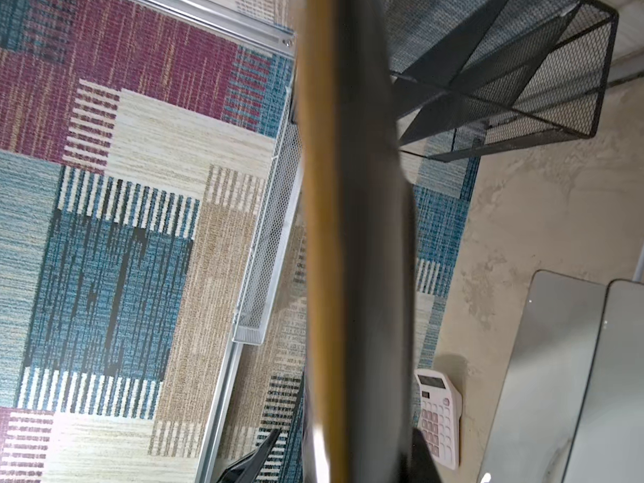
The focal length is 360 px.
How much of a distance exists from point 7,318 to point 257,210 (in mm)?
431

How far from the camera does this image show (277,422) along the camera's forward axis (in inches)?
30.01

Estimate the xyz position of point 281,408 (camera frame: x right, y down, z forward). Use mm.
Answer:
(-78, 324, 761)

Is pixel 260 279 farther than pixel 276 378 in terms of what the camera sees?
No

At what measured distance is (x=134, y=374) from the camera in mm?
716

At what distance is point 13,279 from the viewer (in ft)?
2.224

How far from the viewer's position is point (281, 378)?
0.758 metres

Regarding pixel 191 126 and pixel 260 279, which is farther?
pixel 191 126

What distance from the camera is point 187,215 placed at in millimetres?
705

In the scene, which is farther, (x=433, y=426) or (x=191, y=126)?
(x=191, y=126)

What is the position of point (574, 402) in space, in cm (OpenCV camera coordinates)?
(13.7, 8.2, 17.4)

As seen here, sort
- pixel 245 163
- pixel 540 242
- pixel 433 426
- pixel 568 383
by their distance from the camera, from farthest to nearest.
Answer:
pixel 245 163 > pixel 433 426 > pixel 540 242 > pixel 568 383

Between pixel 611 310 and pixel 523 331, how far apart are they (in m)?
0.057

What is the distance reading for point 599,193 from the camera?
0.394 m

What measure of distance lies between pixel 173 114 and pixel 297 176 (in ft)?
0.774

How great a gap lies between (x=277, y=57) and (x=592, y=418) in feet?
2.347

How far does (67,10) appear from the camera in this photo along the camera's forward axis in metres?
0.655

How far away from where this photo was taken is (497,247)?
57.5 centimetres

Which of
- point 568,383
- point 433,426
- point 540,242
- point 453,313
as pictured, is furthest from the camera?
point 453,313

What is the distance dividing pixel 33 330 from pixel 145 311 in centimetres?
16.8

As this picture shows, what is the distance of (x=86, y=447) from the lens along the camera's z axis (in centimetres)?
71.6

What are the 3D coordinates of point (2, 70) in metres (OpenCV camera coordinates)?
(-0.487, -0.249, 0.651)

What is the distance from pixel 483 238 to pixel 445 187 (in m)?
0.174
